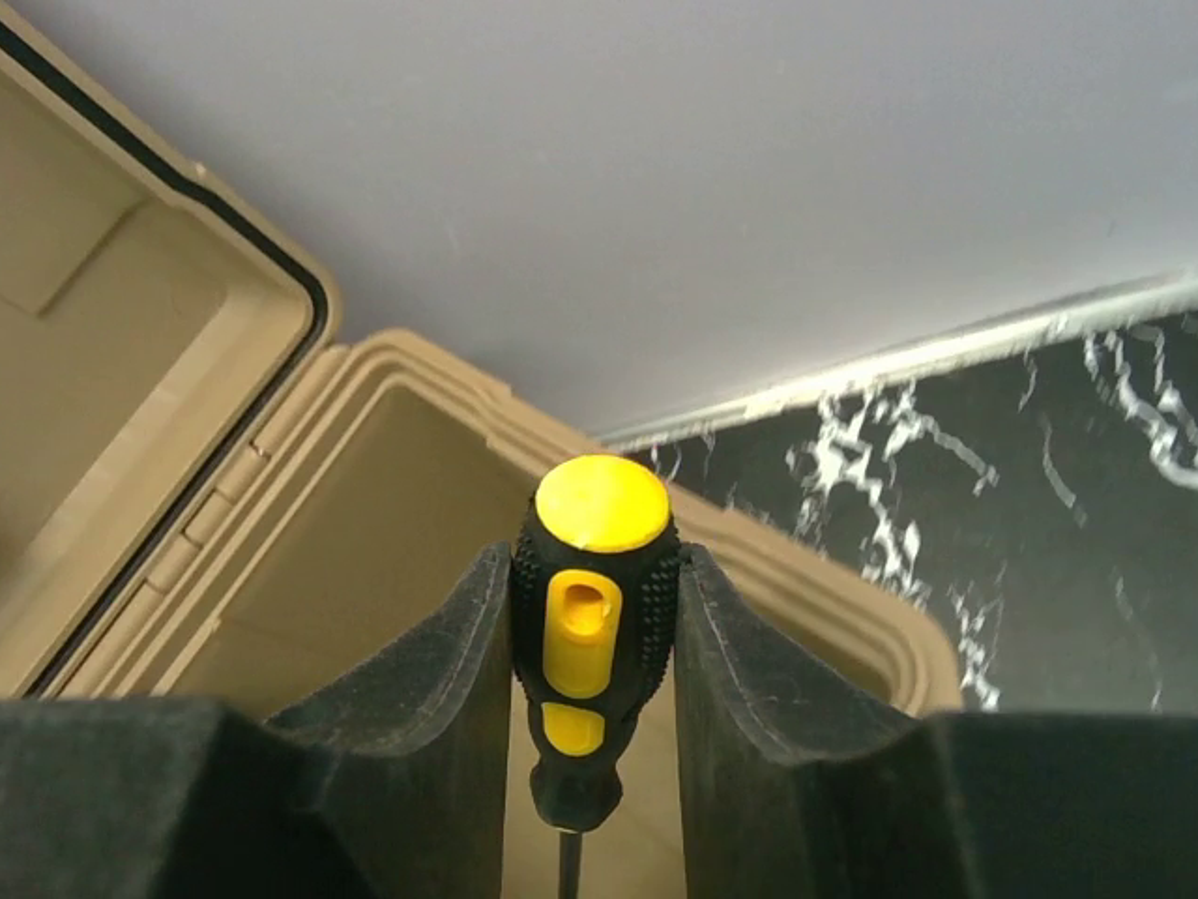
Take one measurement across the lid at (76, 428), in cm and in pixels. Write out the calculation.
Physical size ≈ 17.5 cm
Edge pixels: (76, 72), (76, 628)
Size in the image = 628 − 72 = 556 px
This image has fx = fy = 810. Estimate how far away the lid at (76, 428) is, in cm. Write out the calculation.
Depth = focal length × physical size / size in the image = 810 × 17.5 / 556 = 25.5 cm
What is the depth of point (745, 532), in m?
0.214
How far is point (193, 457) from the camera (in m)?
0.282
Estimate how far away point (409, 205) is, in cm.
30.5
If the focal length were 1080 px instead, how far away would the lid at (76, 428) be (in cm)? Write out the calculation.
Depth = focal length × physical size / size in the image = 1080 × 17.5 / 556 = 34.0 cm
